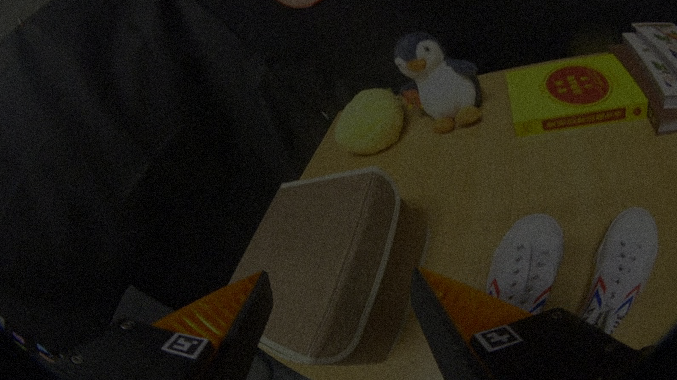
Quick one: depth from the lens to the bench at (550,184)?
33.3 cm
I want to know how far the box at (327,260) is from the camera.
28.8 cm
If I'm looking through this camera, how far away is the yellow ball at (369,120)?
59.3 cm
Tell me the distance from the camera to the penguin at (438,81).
49.4 cm
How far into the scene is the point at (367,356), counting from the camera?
29.0 cm
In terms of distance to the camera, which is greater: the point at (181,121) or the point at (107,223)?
The point at (181,121)
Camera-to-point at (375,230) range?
30.6 cm
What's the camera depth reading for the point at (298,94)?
112.0 cm
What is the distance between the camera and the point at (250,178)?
114.2 cm
